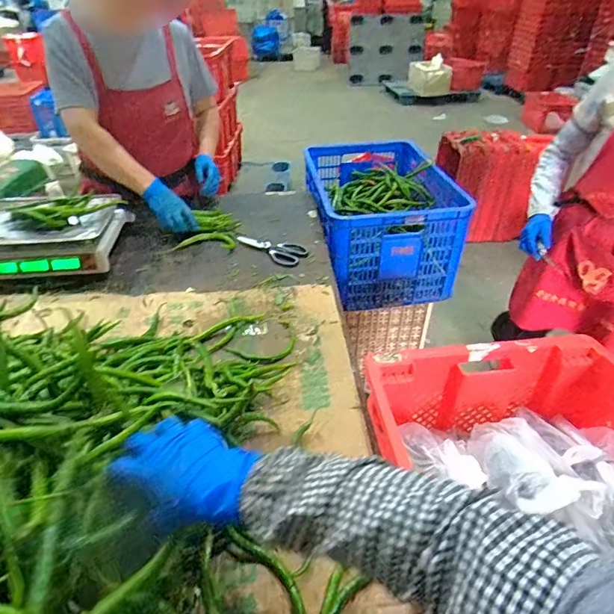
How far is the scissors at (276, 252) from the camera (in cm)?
112.1
